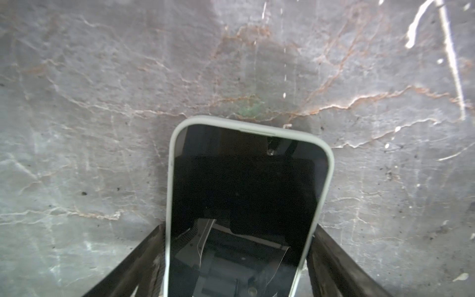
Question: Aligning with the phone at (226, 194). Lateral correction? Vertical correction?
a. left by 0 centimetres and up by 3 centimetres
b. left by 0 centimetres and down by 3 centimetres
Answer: a

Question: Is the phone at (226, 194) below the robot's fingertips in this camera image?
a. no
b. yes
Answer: a

